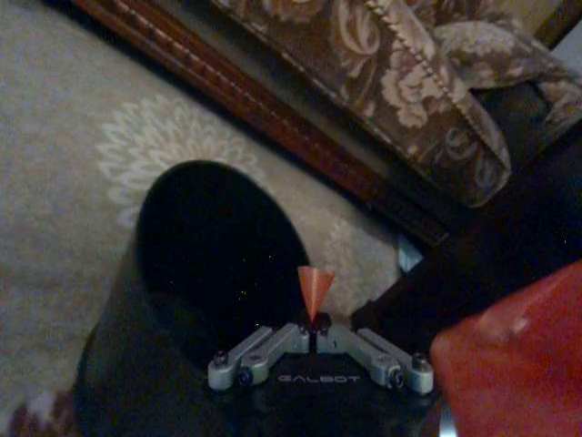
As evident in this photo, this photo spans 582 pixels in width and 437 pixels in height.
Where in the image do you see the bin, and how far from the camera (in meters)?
[209, 274], 0.486 meters

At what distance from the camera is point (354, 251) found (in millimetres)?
978

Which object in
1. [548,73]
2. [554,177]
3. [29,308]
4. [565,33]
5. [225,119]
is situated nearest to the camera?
[29,308]

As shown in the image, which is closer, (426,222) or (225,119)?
(225,119)

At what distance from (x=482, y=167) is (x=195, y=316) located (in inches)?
36.24

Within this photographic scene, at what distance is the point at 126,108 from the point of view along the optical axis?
66.0 centimetres

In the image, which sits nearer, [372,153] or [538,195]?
[538,195]

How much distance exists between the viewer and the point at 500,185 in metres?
1.002

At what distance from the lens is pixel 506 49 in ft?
3.612

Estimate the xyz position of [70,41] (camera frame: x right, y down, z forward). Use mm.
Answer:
(-504, -299, 655)

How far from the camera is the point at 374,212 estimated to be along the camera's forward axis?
1204 mm

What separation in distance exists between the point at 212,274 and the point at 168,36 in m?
0.456

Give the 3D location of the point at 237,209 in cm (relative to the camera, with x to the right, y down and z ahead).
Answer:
(-8.4, -1.2, 42.9)

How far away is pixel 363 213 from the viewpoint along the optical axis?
1.147 m

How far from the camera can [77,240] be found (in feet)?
1.570

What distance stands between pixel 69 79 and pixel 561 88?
1434mm

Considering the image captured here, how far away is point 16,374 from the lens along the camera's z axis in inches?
14.40

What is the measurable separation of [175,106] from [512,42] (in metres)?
1.235
